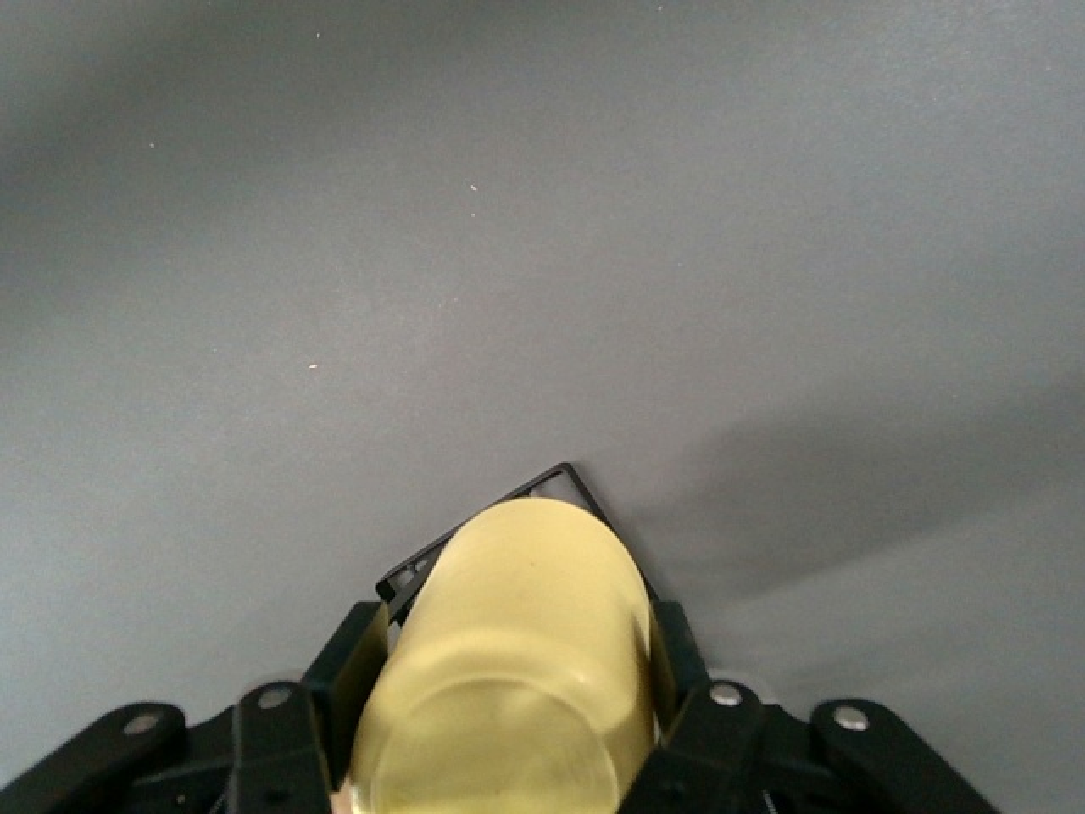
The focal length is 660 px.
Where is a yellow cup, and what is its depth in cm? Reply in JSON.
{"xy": [511, 704], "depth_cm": 12.0}
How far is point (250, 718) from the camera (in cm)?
10.8
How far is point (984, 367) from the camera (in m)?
0.297
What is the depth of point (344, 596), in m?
0.383
